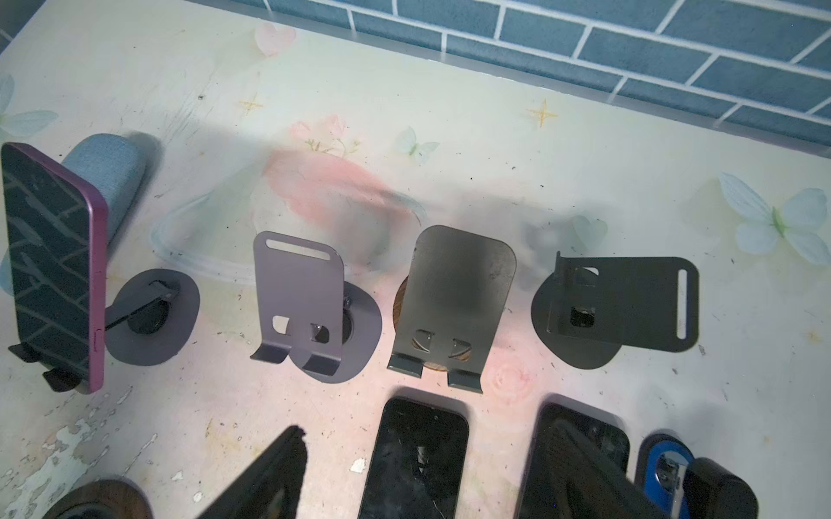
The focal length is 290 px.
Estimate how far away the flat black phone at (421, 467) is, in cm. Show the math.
Physical span ≈ 7.2 cm
Edges: (372, 456), (461, 477)
Apparent span = √((461 - 372)² + (477 - 456)²) = 91 px
Distance = focal length · physical span / apparent span = 290 · 7.2 / 91 = 22.9 cm
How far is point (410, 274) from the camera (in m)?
0.201
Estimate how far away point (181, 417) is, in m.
0.249
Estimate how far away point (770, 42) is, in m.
0.271
